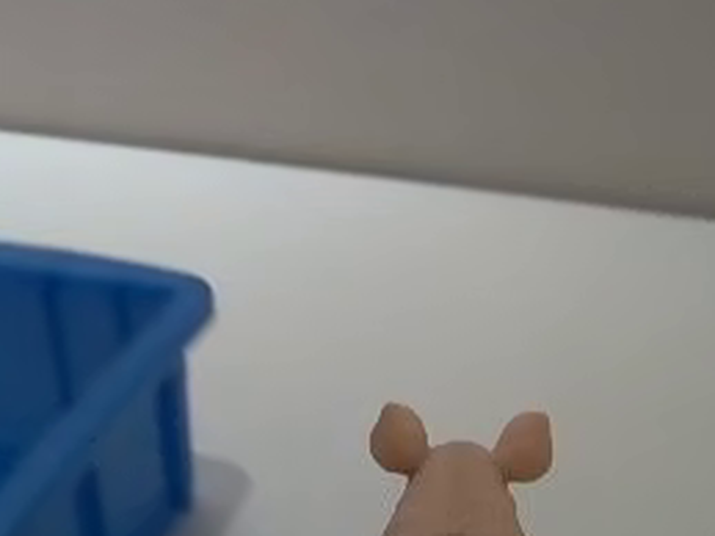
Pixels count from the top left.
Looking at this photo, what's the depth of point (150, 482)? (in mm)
313 millimetres
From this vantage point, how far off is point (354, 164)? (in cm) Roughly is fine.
59 centimetres
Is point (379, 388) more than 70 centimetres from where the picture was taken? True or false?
false
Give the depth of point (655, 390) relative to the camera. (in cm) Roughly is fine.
40 centimetres
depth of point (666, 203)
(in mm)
555 millimetres
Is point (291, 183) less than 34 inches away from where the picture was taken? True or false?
true
